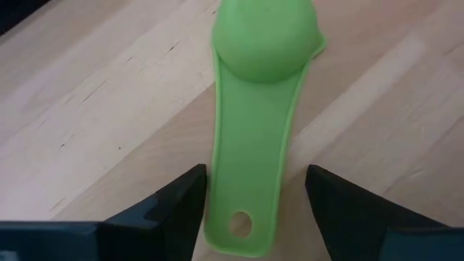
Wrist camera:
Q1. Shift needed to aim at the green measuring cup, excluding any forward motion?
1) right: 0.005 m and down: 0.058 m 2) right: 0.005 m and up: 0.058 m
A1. 2

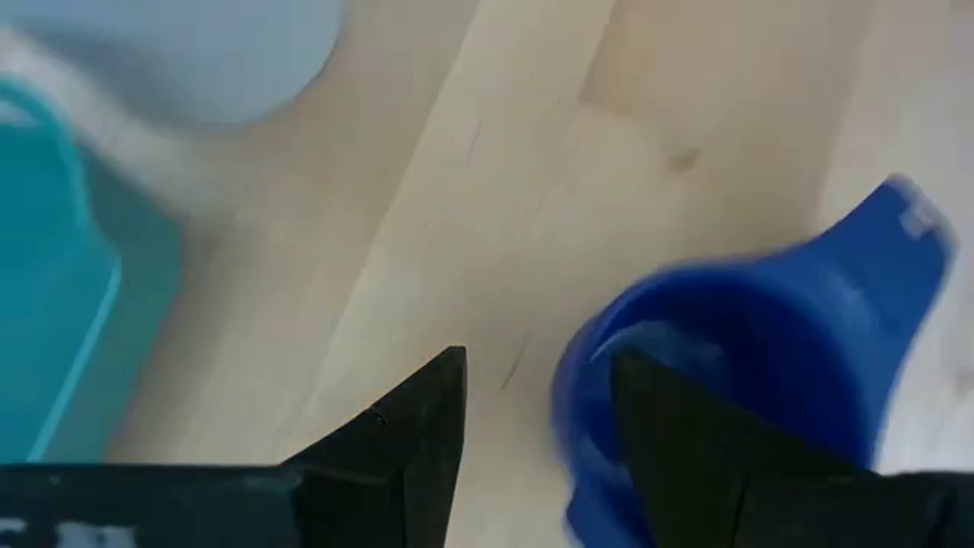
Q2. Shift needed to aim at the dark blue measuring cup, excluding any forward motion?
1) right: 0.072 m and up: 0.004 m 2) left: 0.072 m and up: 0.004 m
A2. 1

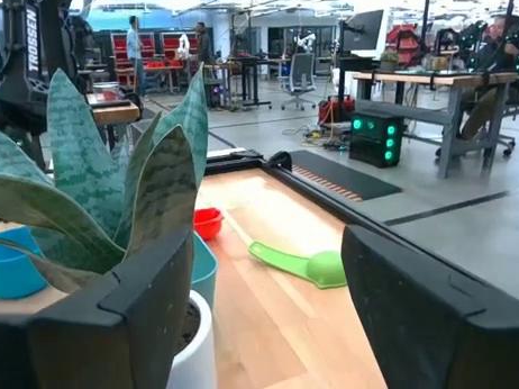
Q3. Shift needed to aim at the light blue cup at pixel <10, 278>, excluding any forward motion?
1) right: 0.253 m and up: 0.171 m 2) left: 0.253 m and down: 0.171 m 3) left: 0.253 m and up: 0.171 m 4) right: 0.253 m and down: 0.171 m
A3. 2

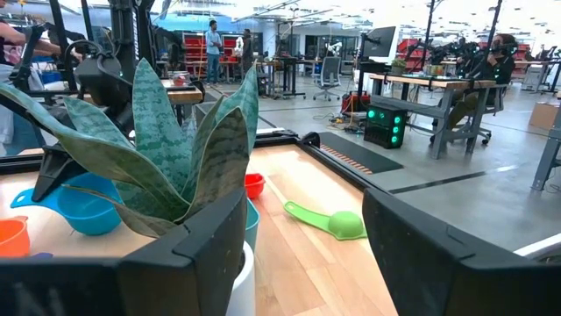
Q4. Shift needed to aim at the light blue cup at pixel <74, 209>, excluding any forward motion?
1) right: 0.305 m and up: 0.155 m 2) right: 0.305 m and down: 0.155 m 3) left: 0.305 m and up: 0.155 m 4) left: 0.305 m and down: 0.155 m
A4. 4

